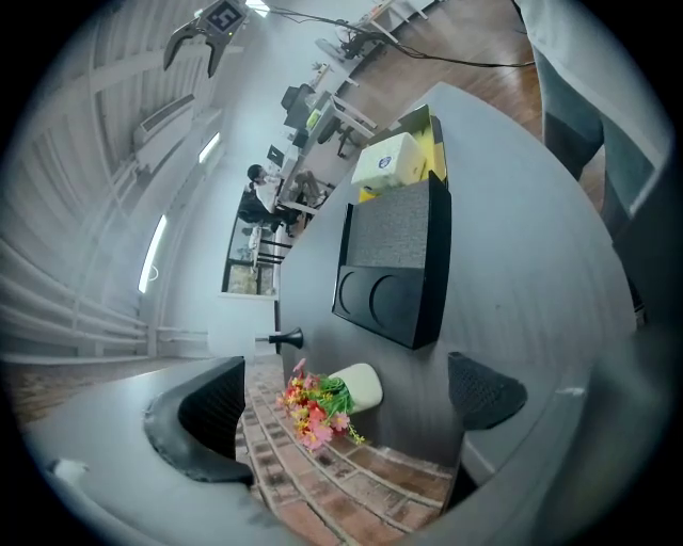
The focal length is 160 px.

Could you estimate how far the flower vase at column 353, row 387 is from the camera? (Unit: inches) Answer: 10.8
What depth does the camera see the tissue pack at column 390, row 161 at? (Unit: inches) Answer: 9.3
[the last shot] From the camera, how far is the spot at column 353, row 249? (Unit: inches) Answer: 13.1
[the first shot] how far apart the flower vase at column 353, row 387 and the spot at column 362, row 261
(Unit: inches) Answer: 9.7
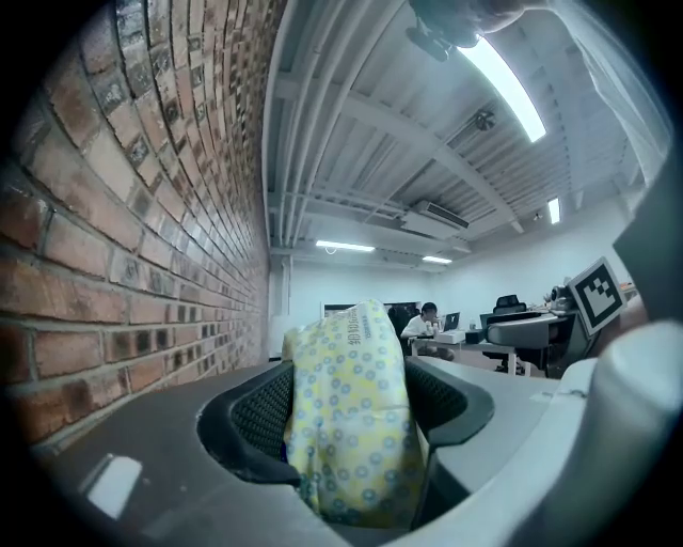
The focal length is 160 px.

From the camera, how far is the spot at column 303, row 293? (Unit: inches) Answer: 155.0
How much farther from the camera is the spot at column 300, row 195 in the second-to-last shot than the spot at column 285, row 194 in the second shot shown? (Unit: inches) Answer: 12.1
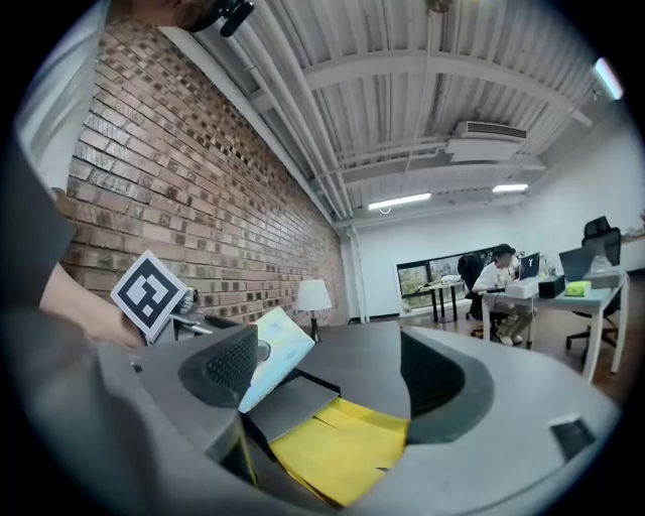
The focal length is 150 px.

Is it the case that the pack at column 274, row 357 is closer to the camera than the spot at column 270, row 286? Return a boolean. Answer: true
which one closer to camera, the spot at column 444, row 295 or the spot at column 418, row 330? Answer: spot at column 418, row 330
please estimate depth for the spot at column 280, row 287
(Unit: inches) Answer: 44.0
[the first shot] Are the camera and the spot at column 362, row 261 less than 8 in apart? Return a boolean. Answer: false
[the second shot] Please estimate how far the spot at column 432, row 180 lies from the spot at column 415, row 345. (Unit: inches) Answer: 93.0
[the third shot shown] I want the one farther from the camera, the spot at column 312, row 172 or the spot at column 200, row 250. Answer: spot at column 312, row 172
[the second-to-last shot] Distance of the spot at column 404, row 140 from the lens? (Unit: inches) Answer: 48.5
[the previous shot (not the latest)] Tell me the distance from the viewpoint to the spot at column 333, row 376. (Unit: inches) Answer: 2.8
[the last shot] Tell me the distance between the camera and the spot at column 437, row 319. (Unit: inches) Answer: 103.4
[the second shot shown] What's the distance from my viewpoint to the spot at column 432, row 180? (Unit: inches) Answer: 81.6
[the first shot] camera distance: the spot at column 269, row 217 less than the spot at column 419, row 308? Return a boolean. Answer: false
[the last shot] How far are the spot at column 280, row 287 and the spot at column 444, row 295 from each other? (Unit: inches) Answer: 156.0
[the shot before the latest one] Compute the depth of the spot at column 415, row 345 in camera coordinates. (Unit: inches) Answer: 70.0
